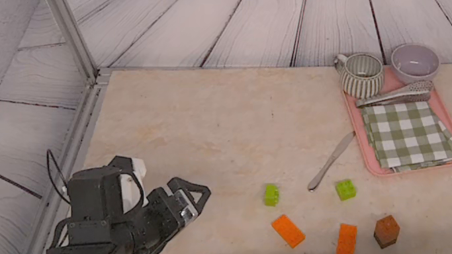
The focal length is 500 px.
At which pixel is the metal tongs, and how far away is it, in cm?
(416, 92), 112.8 cm
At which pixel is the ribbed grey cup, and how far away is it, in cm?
(362, 75), 112.9 cm
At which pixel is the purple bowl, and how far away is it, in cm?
(416, 63), 120.4 cm
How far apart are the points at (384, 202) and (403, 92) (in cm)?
26.9
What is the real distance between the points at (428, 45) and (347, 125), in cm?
29.9
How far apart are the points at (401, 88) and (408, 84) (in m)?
0.018
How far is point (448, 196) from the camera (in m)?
1.004
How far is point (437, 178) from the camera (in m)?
1.027
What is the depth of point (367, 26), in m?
1.184
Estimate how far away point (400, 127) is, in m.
1.103
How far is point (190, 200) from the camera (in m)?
0.712
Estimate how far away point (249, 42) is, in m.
1.207
